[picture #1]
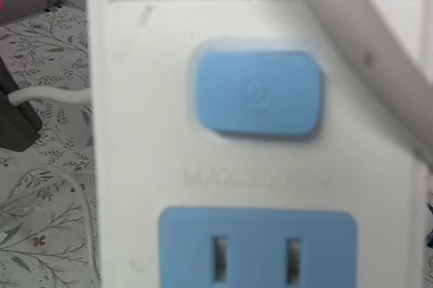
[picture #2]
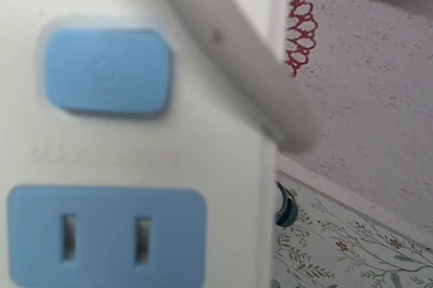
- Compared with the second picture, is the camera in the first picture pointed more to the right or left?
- left
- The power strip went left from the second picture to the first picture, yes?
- no
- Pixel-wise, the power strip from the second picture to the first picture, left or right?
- right
